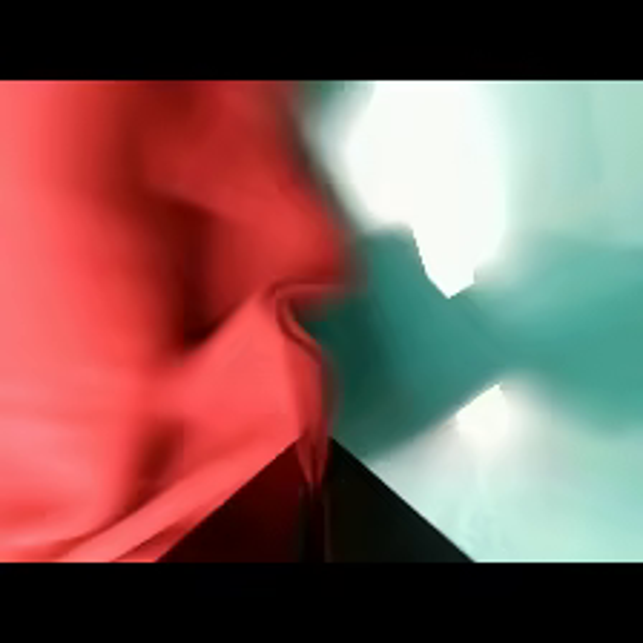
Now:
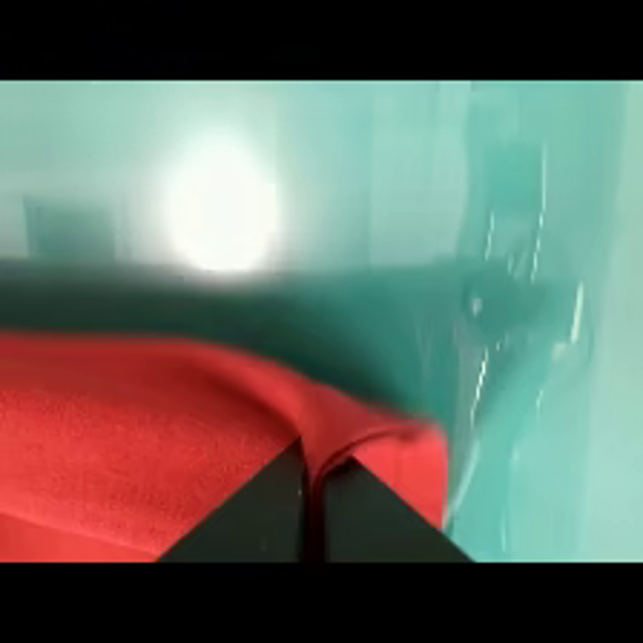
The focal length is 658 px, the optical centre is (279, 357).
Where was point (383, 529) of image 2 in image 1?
on the gripper
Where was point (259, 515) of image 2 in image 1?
on the gripper
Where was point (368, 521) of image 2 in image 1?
on the gripper
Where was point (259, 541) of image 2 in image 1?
on the gripper
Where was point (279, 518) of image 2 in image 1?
on the gripper
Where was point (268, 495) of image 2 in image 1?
on the gripper
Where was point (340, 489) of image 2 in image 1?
on the gripper
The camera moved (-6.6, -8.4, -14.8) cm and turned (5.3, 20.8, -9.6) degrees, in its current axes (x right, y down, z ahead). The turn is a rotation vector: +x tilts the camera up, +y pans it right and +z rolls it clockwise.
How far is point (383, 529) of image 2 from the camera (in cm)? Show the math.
In image 1: it moves with the camera, so can't triangulate
Depth ≈ 11.7 cm
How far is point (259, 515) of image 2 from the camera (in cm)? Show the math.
In image 1: it moves with the camera, so can't triangulate
Depth ≈ 12.0 cm
